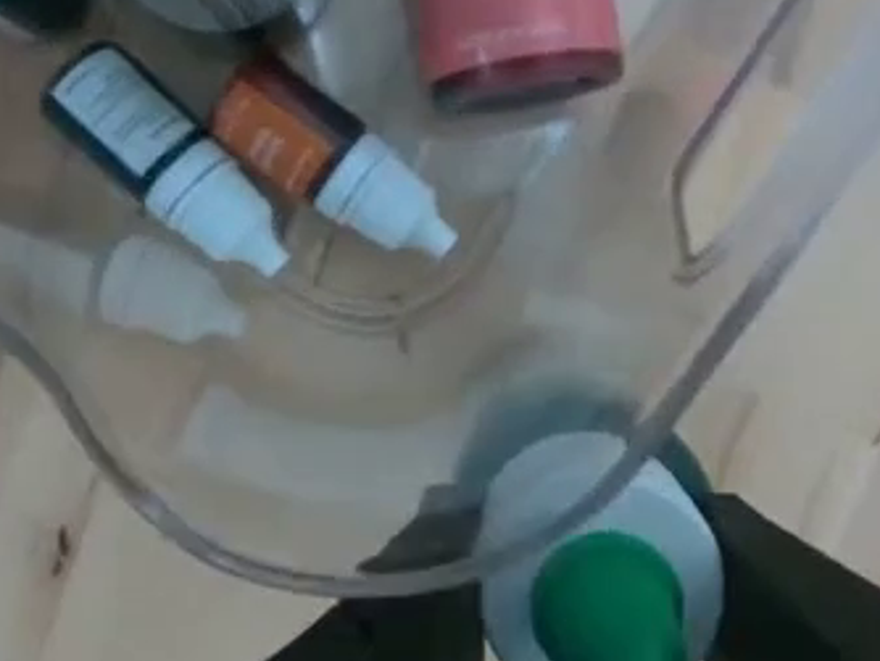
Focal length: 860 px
Horizontal move in the image needed to bring the white cap at 378,196 to the small white-capped bottle at 109,104: left.
With respect to the white cap at 378,196, the pink-capped bottle at 517,19 is positioned to the right in the frame.
In this shot, the vertical image direction of the pink-capped bottle at 517,19 with respect to the white cap at 378,196 is up.
